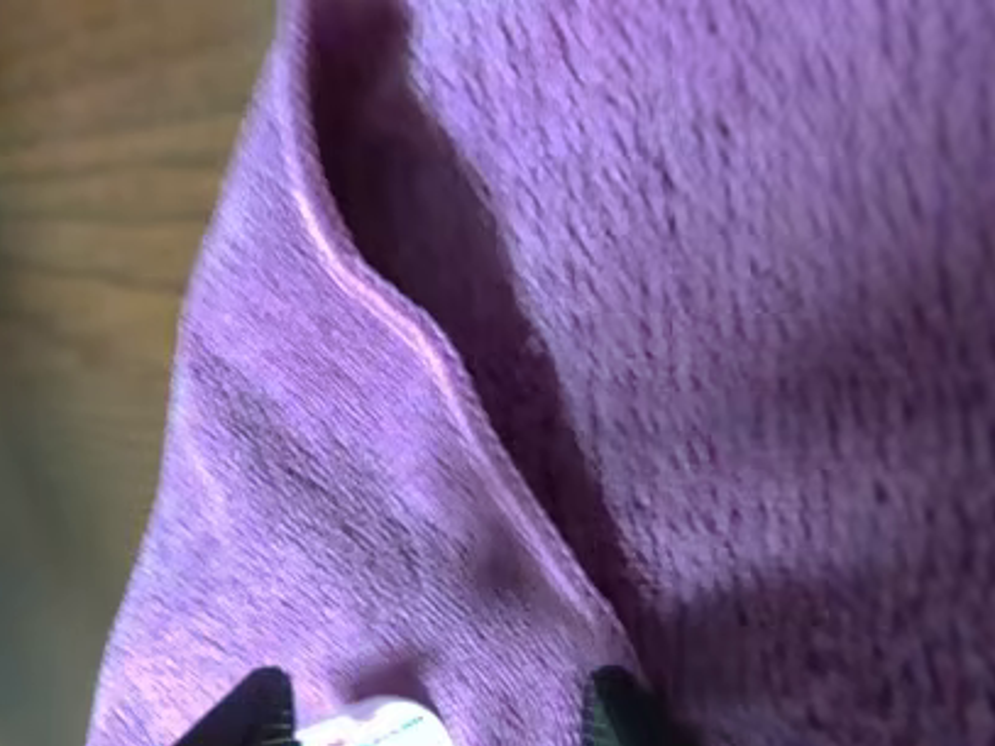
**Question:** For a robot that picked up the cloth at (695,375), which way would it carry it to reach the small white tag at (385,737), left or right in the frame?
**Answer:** left

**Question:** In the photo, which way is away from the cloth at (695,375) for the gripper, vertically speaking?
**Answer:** down

